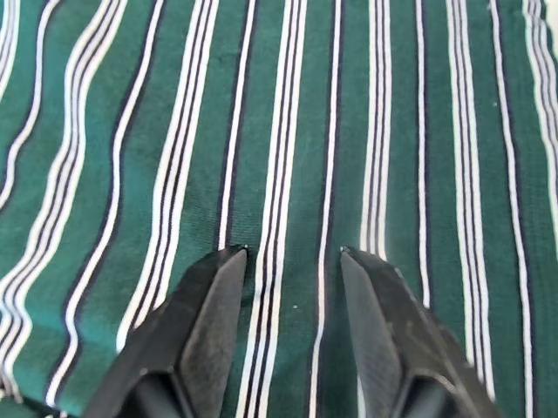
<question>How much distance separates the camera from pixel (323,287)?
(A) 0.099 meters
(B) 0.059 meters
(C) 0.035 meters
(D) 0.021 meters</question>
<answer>(A)</answer>
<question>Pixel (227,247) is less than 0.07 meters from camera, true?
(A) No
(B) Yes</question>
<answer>(A)</answer>
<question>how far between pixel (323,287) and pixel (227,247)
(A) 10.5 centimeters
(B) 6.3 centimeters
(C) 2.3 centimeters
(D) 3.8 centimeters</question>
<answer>(D)</answer>
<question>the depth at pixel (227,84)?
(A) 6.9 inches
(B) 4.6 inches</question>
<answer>(B)</answer>
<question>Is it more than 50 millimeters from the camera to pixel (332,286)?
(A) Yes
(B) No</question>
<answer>(A)</answer>
